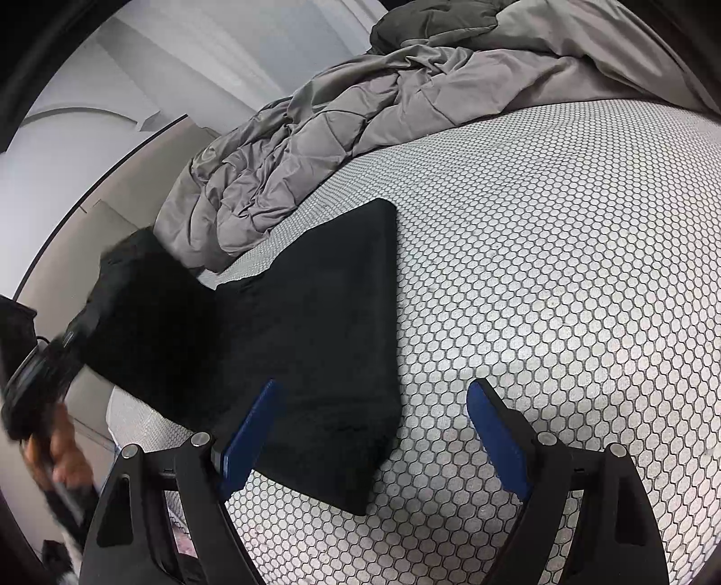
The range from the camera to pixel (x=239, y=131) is 29.7 inches.
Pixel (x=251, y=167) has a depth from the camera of 29.7 inches.
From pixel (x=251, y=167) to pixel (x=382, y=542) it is 37.0 inches.
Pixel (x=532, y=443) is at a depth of 2.5 inches.
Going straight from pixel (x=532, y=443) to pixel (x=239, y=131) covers 41.9 inches.
